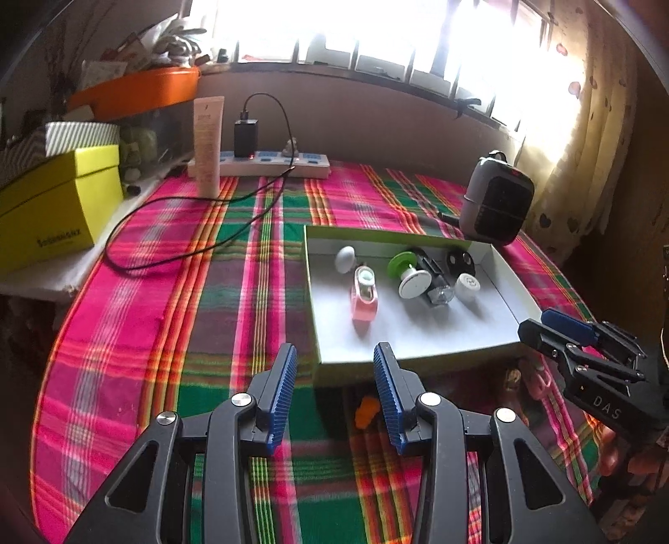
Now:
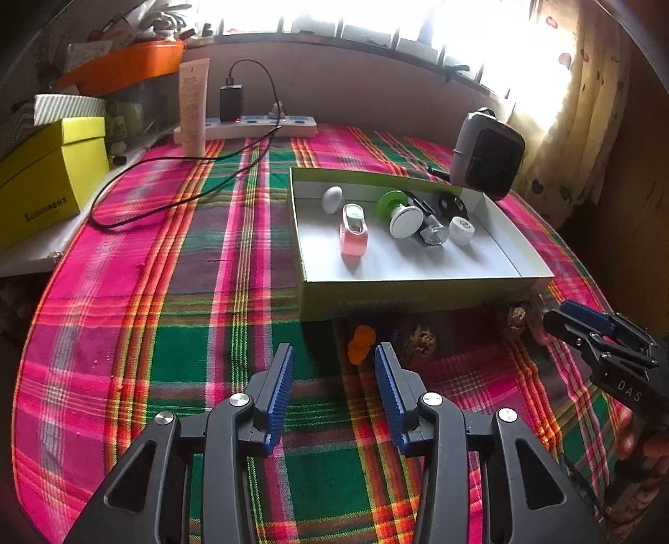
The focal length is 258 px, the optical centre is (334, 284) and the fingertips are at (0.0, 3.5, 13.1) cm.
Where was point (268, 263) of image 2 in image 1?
[283, 327]
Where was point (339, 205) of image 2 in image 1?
[351, 267]
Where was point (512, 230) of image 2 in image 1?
[516, 283]
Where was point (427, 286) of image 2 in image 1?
[431, 360]
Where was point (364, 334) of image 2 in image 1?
[370, 404]
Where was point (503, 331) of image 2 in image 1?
[501, 395]
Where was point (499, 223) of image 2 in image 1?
[504, 275]
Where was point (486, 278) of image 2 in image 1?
[488, 347]
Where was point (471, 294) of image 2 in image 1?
[473, 357]
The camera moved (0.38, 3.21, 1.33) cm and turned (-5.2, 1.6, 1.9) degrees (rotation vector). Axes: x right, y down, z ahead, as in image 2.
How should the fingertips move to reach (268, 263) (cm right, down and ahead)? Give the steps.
In image 1: (283, 327)
Lens distortion: small
Corrected for the turn = (283, 327) rotated by (5.2, -1.6, -1.9) degrees = (277, 305)
Disparity in y = 305 - 263 = 42 px
Pixels from centre = 305 - 284 = 21 px
Depth = (focal length · move down - pixels from centre · move ahead) / disparity = (258 · 3.21 - 21 · 1.33) / 42 = (828.18 - 27.93) / 42 = 800.25 / 42 = 19.1 cm
Right of the camera = (x - centre x) · depth / focal length = (268 - 334) · 19.1 / 258 = -4.9 cm
Down from the camera = (y - centre y) · depth / focal length = (263 - 284) · 19.1 / 258 = -1.6 cm
Offset = (right, down, depth) - fingertips = (-4.9, -1.6, 19.1) - (0.0, 3.5, 13.1) = (-4.9, -5.1, 6.0) cm
Between the fingers? no
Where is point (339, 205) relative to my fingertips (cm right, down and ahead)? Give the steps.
In image 1: (351, 267)
Lens distortion: small
Corrected for the turn = (351, 267) rotated by (5.2, -1.6, -1.9) degrees = (343, 243)
Disparity in y = 243 - 205 = 38 px
Pixels from centre = 243 - 284 = -41 px
Depth = (focal length · move down - pixels from centre · move ahead) / disparity = (258 · 3.21 - (-41) · 1.33) / 38 = (828.18 - (-54.53)) / 38 = 882.71 / 38 = 23.2 cm
Right of the camera ≈ 0.5 cm
Down from the camera ≈ -7.3 cm
Offset = (right, down, depth) - fingertips = (0.5, -7.3, 23.2) - (0.0, 3.5, 13.1) = (0.5, -10.8, 10.1) cm
Between the fingers? no
